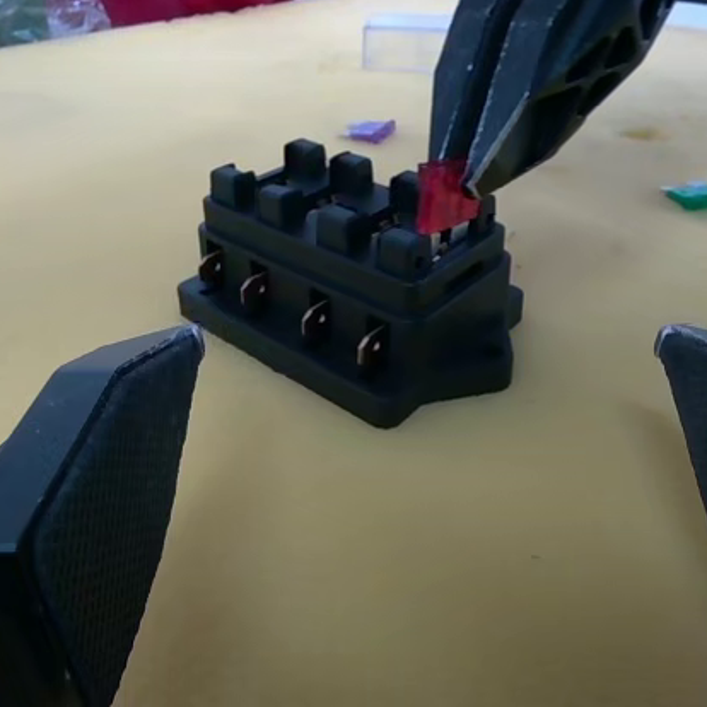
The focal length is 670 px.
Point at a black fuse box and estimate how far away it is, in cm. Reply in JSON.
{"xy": [379, 315], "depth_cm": 12.9}
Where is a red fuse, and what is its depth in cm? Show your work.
Position in the image: (444, 207)
Edges: (448, 161), (448, 227)
Span in pixels = 227 - 161 = 66 px
True span ~ 1.2 cm
Distance from the camera = focal length * true span / span in pixels = 670 * 1.2 / 66 = 12.2 cm
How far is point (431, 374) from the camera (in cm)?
13.3
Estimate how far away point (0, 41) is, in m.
0.441
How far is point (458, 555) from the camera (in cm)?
10.2
